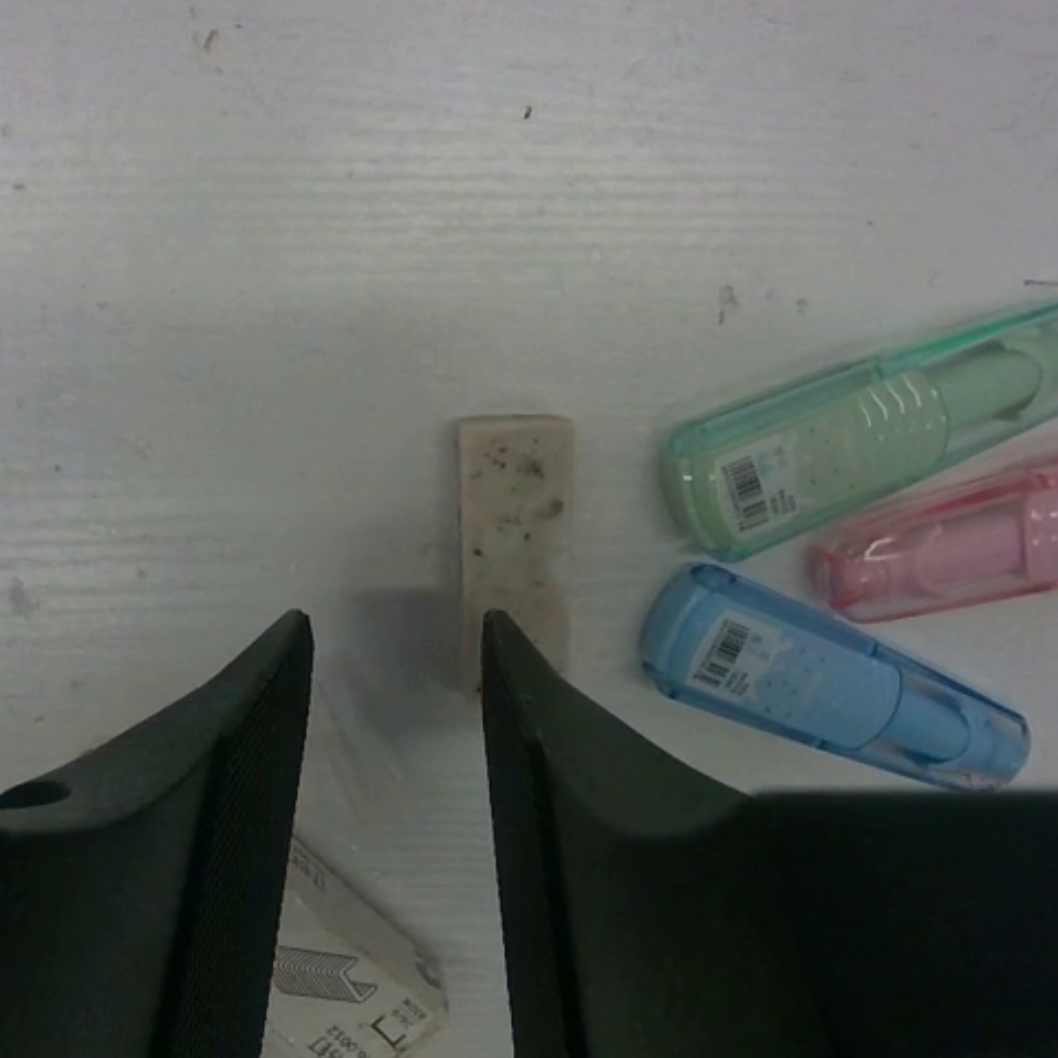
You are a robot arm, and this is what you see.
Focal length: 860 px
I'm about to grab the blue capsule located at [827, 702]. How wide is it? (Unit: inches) Approx. 1.0 inches.
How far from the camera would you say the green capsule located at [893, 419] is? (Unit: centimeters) Approx. 15.2 centimeters.
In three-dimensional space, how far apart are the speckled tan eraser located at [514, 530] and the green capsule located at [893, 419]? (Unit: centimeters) Approx. 7.0 centimeters.
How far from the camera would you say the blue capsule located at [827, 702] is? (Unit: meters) Approx. 0.165 meters.
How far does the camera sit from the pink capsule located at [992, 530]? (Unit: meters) Approx. 0.161 meters.
